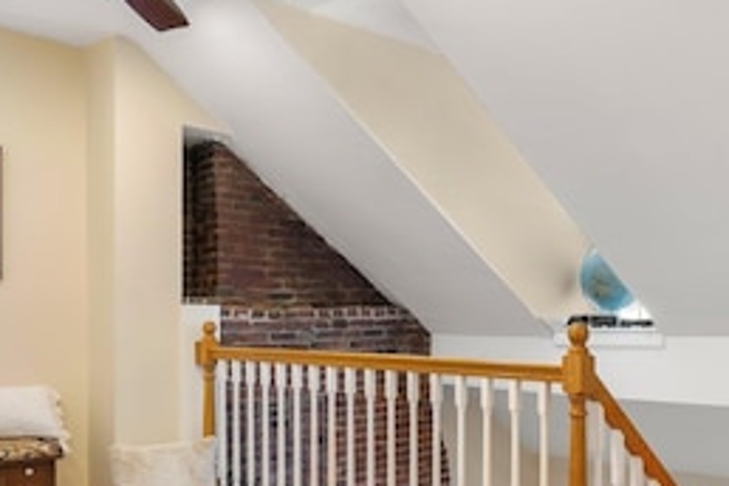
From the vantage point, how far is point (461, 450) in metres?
3.18

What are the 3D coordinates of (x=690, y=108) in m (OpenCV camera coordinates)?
(1.24, -0.51, 3.06)

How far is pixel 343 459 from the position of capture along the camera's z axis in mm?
5173

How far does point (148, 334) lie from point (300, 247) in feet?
3.69

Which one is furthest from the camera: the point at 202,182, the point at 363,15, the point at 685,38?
the point at 202,182

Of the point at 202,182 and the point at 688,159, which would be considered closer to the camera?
the point at 688,159

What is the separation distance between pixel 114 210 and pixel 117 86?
657mm

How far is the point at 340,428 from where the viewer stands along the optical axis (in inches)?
210

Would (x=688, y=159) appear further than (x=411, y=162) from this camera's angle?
No

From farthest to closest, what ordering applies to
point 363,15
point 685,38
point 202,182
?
point 202,182 > point 363,15 > point 685,38

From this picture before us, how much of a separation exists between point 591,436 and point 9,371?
10.4 ft

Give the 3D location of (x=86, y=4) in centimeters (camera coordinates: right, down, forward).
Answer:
(-128, -111, 450)

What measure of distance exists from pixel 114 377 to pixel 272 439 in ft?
3.17

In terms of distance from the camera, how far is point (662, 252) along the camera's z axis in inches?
148

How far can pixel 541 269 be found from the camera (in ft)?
15.9

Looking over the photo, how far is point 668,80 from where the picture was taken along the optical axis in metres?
3.03

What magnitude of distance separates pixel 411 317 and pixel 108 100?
7.47ft

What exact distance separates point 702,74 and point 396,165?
5.88ft

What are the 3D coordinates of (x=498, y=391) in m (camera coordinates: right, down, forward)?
(1.00, 1.10, 5.95)

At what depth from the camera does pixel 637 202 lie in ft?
11.8

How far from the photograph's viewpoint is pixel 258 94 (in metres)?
4.69
